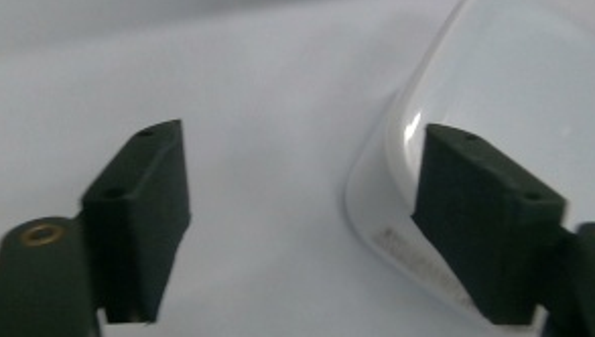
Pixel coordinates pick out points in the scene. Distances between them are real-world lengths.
What's the as-the-crow-flies distance from point x=455, y=313 to point x=405, y=297? A rough figure will do. approximately 25mm
point x=581, y=293 further than 33mm from cam yep
For point x=70, y=149 and point x=323, y=13, which is farther from the camera? point x=323, y=13
What depth does the camera see point x=279, y=98 at? A rough figure will do. approximately 221mm
how far away is point x=581, y=293 from point x=323, y=13
A rough figure will do. approximately 217mm
Need depth of point x=455, y=313 from the camera. A rough figure will do. approximately 199mm
How distant is point x=70, y=149 from point x=370, y=143? A rough figure will do. approximately 139mm
